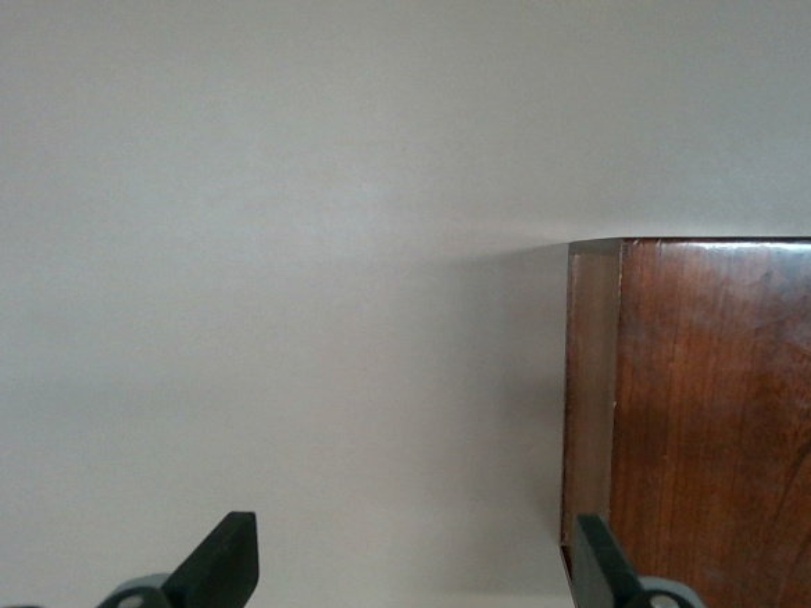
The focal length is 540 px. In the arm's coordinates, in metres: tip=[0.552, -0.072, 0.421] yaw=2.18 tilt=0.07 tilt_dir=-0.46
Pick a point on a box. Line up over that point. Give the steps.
Box: at (750, 417)
Going straight down, the gripper lands at: (462, 348)
Gap right in the picture ≈ 0.206 m
Gap up in the picture ≈ -0.022 m
Picture right, in the arm's axes = (cos(yaw), sin(yaw)) = (cos(2.18), sin(2.18)) = (-0.572, 0.820)
Picture up, in the arm's axes = (-sin(yaw), cos(yaw)) = (-0.820, -0.572)
Move = gap right * picture right + gap up * picture up = 0.206 * (-0.572, 0.820) + (-0.022) * (-0.820, -0.572) = (-0.100, 0.182) m
Goal = tip + move = (0.552, -0.072) + (-0.100, 0.182) = (0.452, 0.110) m
Distance to move = sqrt((-0.100)^2 + 0.182^2) = 0.208 m
Lined up to begin with (within 0.02 m)? 0.208 >= 0.02, so no
